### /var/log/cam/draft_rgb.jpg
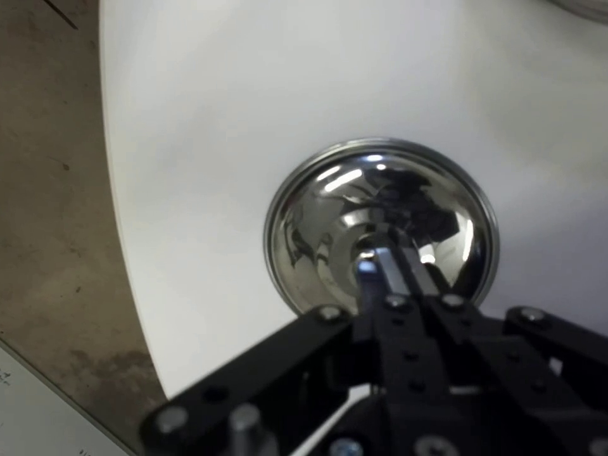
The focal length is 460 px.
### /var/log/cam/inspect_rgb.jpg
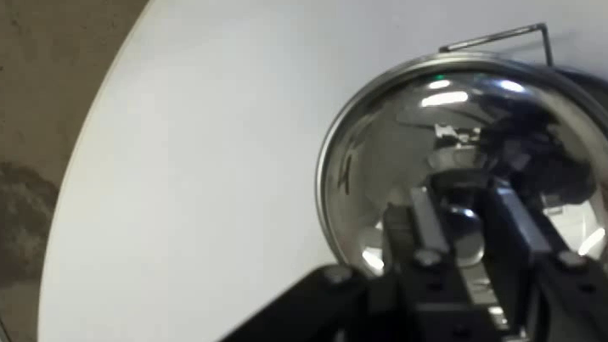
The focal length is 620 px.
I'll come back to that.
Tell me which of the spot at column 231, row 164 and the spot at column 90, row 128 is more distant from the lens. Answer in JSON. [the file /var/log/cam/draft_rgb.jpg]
{"estimate": "spot at column 90, row 128"}
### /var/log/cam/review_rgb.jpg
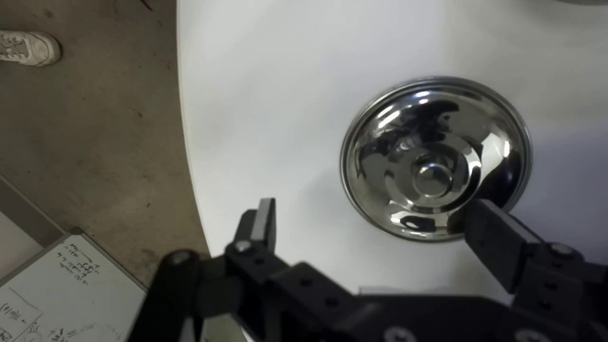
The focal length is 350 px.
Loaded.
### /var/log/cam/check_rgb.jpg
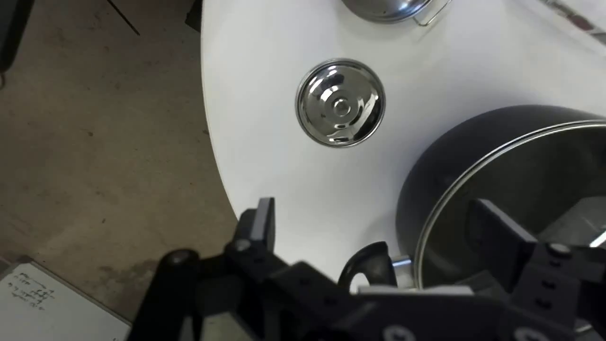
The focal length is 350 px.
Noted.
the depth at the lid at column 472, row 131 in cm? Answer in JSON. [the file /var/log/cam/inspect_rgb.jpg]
{"estimate_cm": 18.3}
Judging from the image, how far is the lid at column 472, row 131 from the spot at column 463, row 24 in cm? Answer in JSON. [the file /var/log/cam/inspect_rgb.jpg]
{"estimate_cm": 6.2}
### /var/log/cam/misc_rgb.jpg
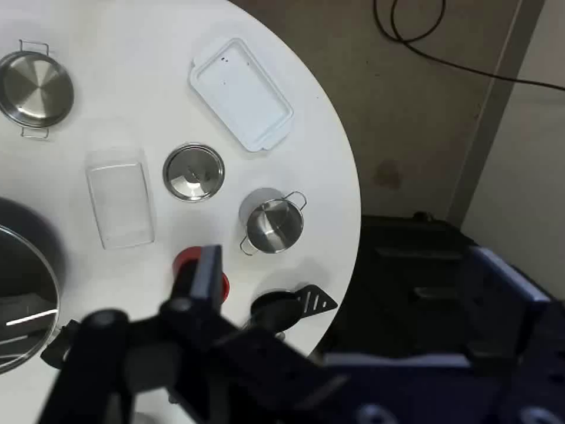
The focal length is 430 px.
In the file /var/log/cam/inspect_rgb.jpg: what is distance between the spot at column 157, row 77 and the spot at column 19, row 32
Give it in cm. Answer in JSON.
{"estimate_cm": 116.9}
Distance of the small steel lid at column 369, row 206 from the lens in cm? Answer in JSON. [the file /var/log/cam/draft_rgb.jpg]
{"estimate_cm": 18.6}
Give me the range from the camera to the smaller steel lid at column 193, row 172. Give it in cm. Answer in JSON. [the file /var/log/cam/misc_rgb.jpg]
{"estimate_cm": 66.7}
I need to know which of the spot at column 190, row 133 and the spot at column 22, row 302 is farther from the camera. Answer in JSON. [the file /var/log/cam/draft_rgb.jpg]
{"estimate": "spot at column 22, row 302"}
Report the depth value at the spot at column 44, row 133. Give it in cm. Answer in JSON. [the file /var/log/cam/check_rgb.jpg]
{"estimate_cm": 120.0}
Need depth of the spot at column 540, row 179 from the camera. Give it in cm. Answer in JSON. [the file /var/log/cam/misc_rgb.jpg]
{"estimate_cm": 154.4}
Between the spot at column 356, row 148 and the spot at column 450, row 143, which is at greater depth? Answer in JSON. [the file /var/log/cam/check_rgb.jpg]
{"estimate": "spot at column 356, row 148"}
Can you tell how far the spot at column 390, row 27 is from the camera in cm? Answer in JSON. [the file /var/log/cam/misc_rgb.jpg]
{"estimate_cm": 154.0}
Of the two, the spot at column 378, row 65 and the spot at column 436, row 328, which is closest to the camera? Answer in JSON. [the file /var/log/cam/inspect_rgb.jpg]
{"estimate": "spot at column 436, row 328"}
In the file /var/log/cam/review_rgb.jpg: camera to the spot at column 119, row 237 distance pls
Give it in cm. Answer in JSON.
{"estimate_cm": 140.0}
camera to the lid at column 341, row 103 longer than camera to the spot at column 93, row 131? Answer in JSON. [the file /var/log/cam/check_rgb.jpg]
{"estimate": false}
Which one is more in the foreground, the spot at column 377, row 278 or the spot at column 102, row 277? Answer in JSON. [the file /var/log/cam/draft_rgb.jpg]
{"estimate": "spot at column 377, row 278"}
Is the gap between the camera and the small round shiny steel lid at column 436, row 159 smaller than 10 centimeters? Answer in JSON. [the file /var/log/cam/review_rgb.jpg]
{"estimate": false}
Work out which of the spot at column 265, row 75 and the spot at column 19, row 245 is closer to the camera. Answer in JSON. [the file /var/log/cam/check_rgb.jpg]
{"estimate": "spot at column 265, row 75"}
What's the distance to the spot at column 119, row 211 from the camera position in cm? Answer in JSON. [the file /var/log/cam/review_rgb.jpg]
{"estimate_cm": 134.0}
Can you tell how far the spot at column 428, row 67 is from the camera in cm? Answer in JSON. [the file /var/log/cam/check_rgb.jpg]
{"estimate_cm": 35.6}
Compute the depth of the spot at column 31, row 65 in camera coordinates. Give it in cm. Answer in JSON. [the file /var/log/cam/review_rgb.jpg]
{"estimate_cm": 109.6}
